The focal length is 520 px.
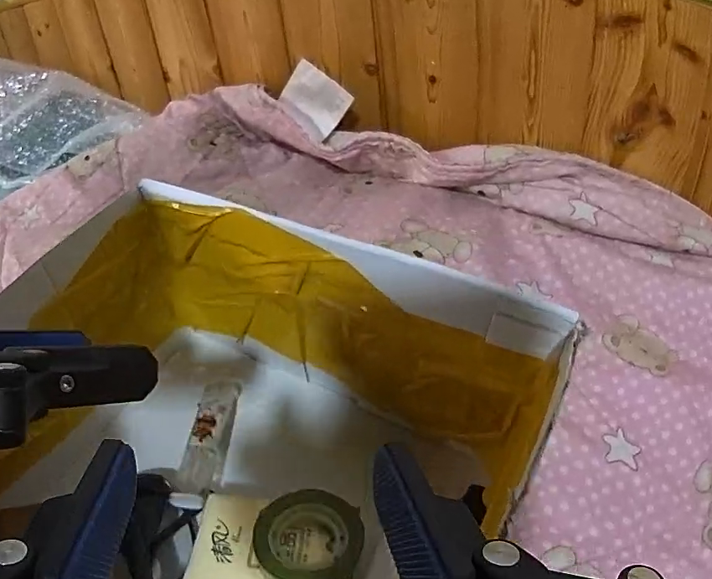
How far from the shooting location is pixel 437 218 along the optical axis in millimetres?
403

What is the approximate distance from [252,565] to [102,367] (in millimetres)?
117

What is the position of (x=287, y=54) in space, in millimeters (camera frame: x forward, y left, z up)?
(458, 57, 225)

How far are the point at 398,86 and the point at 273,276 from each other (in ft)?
0.864

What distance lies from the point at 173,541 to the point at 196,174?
1.121ft

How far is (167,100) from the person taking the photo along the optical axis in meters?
0.566

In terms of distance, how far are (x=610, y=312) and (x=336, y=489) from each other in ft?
0.746

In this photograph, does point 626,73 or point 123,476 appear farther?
point 626,73

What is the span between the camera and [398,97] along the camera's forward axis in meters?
0.437

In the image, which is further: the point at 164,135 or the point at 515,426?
the point at 164,135

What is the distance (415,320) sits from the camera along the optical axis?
221 millimetres

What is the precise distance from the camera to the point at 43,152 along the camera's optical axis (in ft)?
1.732

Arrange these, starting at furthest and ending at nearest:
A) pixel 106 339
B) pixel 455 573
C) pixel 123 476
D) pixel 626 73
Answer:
pixel 626 73, pixel 106 339, pixel 123 476, pixel 455 573

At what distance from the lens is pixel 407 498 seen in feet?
0.312

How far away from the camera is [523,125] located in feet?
1.303

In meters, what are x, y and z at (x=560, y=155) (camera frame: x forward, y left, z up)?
(0.382, -0.167, 0.106)

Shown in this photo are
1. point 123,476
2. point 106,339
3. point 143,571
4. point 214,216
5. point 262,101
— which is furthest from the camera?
point 262,101

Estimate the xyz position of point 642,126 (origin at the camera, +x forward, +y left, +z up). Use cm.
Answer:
(34.3, -22.7, 12.4)

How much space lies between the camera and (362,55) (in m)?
0.425

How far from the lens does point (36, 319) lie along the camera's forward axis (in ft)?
0.706

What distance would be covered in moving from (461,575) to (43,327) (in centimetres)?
22.7

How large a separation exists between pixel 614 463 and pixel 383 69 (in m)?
0.353
